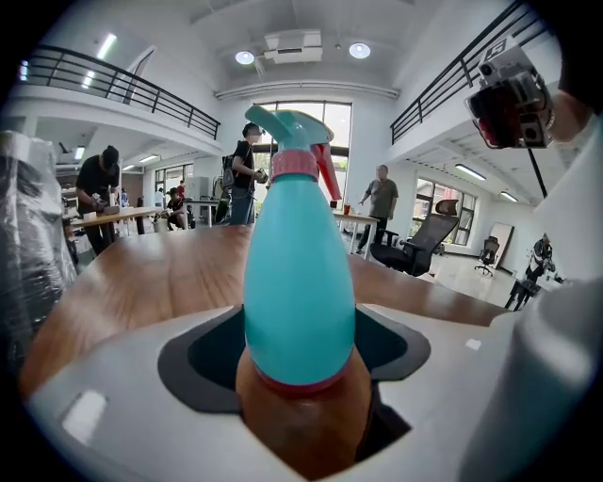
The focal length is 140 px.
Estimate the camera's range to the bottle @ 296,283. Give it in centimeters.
about 5.9 cm

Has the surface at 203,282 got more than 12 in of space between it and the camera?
no

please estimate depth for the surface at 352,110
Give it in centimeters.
about 347.1 cm

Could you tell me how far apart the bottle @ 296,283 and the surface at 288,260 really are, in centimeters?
about 1.1 cm

